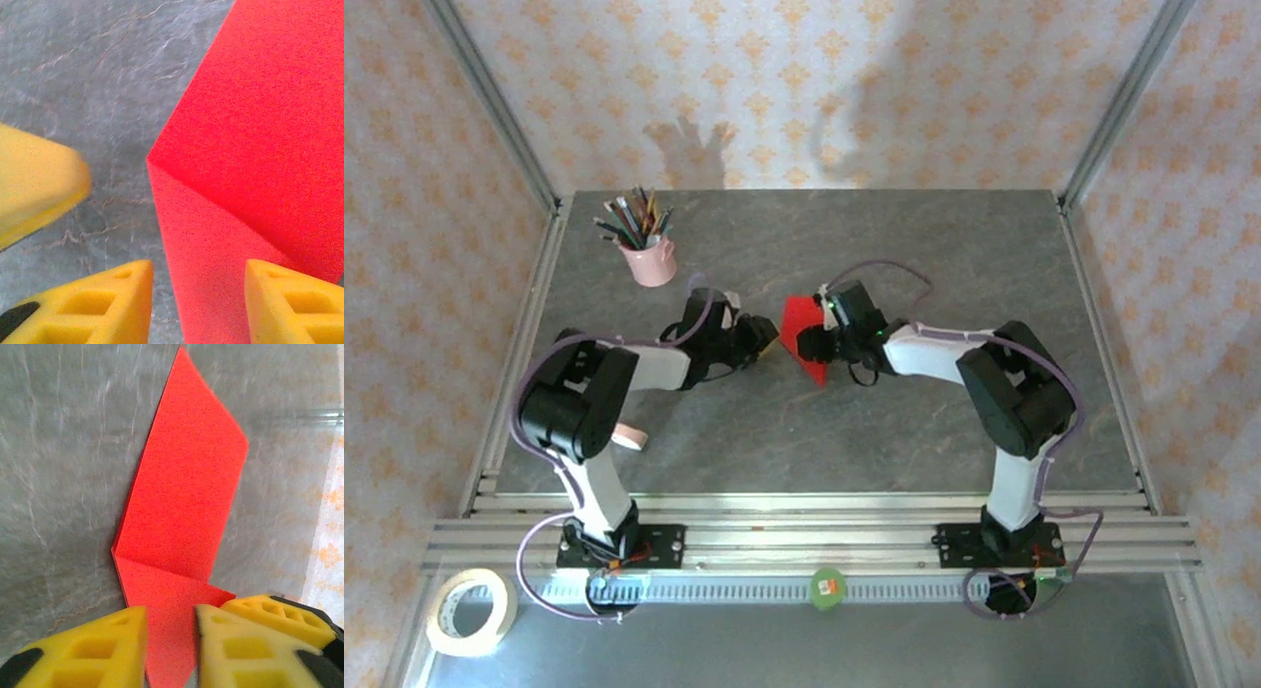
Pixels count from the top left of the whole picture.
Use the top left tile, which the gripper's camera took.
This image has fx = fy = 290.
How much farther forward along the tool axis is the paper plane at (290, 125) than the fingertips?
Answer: 0.047m
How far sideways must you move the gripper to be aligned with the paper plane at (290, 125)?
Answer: 0.039m to the right
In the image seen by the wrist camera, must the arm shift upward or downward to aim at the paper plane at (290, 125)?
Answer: up
